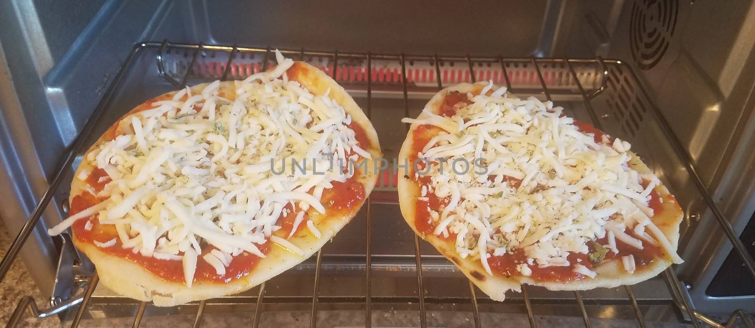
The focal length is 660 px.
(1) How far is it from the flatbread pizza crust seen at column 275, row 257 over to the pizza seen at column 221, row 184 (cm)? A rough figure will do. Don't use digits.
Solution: Five centimetres.
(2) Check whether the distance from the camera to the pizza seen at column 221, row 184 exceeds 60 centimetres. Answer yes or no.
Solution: No.
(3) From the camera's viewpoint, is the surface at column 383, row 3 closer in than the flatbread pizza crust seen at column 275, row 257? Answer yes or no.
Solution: No.
